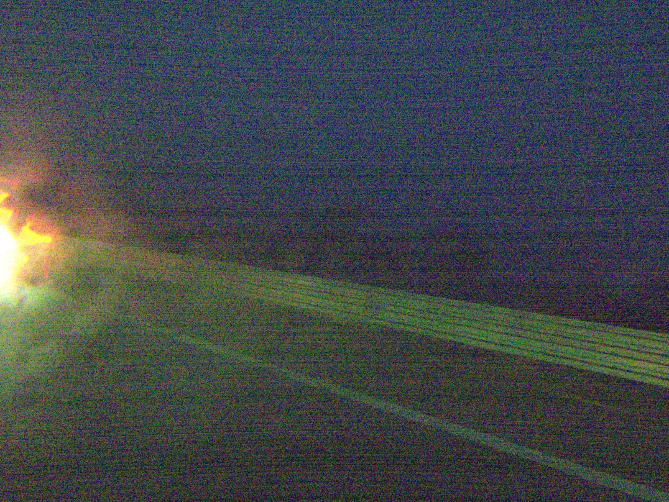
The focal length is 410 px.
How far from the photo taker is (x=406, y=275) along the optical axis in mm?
8174

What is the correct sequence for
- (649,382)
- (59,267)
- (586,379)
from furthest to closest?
(59,267)
(586,379)
(649,382)

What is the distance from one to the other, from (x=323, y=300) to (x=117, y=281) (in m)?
8.02

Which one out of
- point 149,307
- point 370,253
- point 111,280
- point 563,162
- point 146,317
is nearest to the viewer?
point 563,162

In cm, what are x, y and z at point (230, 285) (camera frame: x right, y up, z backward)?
(-274, -87, -1100)

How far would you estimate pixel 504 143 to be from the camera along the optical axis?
4.92ft

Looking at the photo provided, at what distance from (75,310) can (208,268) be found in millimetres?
3801

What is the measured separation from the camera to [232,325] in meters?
8.54

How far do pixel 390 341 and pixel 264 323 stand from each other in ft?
9.79

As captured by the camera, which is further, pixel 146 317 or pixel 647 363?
pixel 146 317

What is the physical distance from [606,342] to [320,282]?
5.60 m

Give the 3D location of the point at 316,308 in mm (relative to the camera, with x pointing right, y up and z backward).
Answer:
(-389, -1263, -9377)

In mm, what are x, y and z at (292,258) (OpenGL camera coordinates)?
(-5315, -967, -53269)

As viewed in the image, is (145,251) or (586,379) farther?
(145,251)

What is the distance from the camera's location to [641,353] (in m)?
5.90

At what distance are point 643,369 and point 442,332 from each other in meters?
3.10

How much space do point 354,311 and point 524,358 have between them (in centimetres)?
341

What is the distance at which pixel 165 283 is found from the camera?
42.5ft

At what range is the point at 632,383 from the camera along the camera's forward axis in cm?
616

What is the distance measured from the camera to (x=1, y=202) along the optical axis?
24.9 ft

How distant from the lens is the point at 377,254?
6100 centimetres

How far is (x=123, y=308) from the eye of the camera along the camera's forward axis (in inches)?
346
